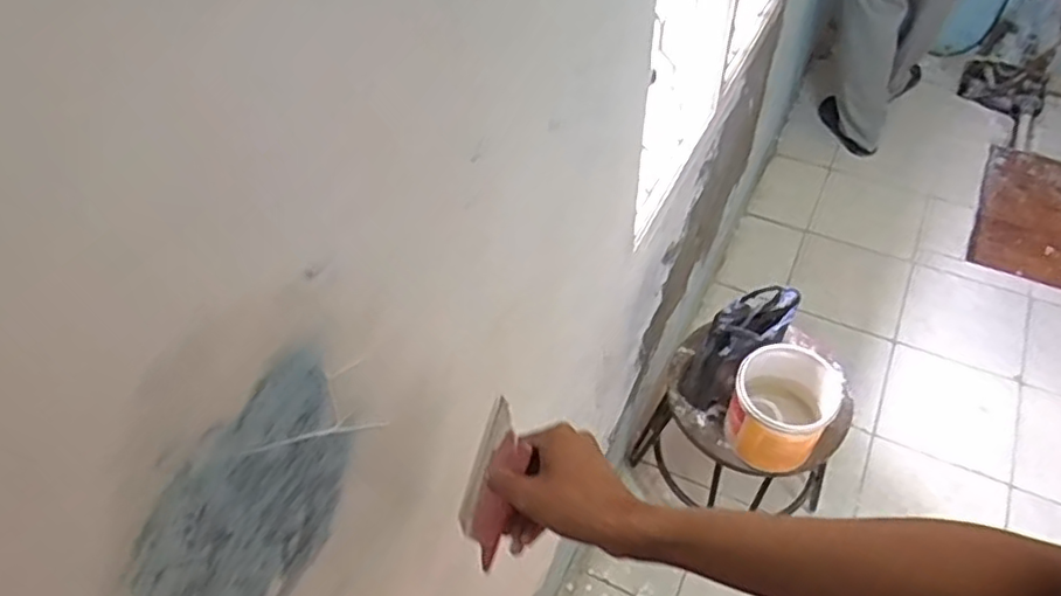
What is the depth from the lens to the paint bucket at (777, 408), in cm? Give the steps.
Edge pixels: (784, 343), (784, 473)
Actual size across the line of sight ≈ 21.7 cm
Apparent size = 473 - 343 = 130 px
Focal length ≈ 720 px
Depth = focal length · actual size / apparent size = 720 · 21.7 / 130 = 120.2 cm
